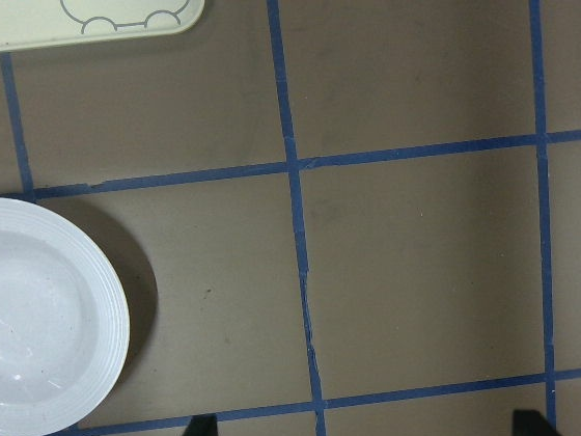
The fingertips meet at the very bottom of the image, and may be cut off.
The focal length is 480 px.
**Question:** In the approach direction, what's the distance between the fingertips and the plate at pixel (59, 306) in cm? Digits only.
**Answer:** 29.6

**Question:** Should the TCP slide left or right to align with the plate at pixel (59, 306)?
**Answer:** left

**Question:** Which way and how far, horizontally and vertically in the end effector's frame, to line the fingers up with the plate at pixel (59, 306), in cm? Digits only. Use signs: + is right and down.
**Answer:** -26.6, 3.0

